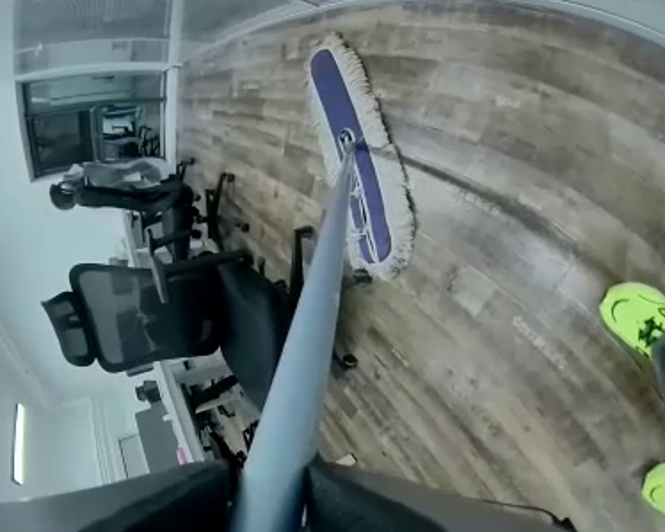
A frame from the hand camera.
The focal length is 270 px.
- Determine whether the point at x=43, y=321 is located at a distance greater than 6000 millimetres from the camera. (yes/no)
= No
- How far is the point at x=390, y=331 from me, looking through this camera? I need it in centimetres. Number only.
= 107.4
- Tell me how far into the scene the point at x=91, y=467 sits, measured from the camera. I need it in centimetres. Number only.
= 234.4
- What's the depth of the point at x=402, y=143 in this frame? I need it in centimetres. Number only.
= 95.0
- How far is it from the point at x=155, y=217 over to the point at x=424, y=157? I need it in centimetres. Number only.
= 209.4
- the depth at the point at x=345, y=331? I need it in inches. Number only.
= 50.2
